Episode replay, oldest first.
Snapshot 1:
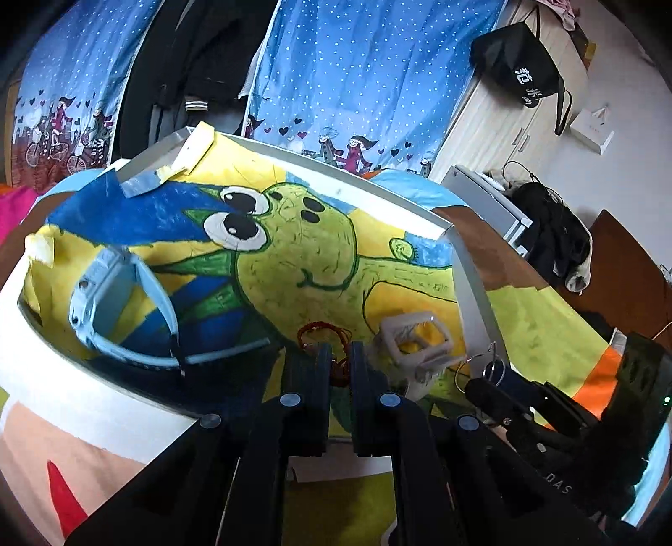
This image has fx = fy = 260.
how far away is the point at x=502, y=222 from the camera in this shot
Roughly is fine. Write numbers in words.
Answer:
six hundred sixty-three millimetres
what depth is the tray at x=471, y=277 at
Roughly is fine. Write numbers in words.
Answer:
two hundred sixty-one millimetres
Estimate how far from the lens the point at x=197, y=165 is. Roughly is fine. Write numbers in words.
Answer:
two hundred thirteen millimetres
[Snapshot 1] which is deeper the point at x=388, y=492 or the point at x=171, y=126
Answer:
the point at x=171, y=126
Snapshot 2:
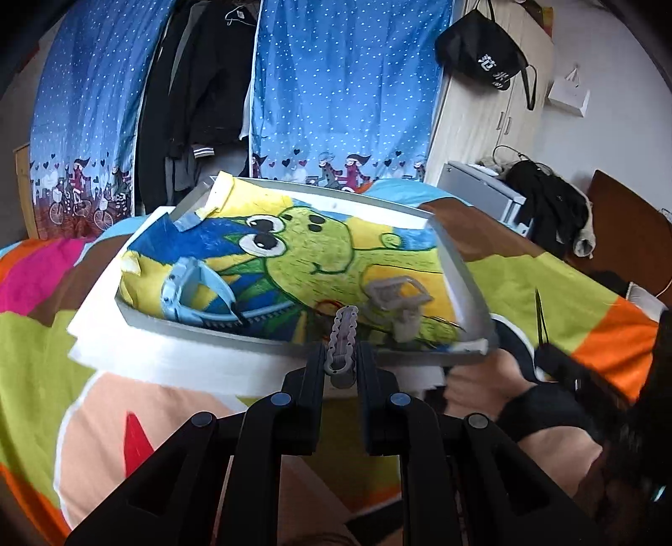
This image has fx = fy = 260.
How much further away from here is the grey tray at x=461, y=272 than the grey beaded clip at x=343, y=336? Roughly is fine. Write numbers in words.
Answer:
one hundred seventy-two millimetres
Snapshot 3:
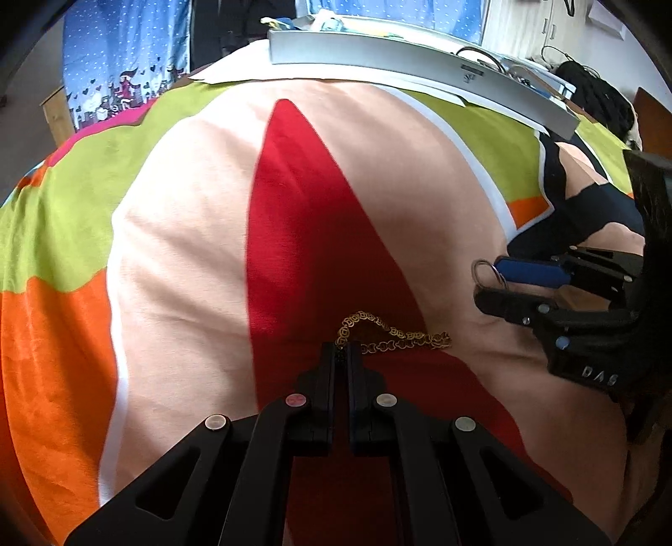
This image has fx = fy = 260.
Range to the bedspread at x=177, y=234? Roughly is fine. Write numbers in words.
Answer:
one hundred thirteen millimetres
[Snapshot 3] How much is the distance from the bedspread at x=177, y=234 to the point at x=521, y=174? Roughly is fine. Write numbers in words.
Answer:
two hundred forty-seven millimetres
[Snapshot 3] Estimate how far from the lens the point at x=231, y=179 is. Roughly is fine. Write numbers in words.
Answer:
one hundred twenty-six millimetres
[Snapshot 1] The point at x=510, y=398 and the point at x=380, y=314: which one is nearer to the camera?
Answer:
the point at x=510, y=398
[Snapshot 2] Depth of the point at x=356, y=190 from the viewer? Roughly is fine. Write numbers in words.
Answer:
eight hundred fifty millimetres
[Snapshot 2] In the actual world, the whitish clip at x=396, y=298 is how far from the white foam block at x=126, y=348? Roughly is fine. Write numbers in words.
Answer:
two hundred forty-three millimetres
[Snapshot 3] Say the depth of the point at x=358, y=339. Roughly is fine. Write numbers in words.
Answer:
one hundred thirty-two millimetres
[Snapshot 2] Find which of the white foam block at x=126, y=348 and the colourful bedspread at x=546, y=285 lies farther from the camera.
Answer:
the colourful bedspread
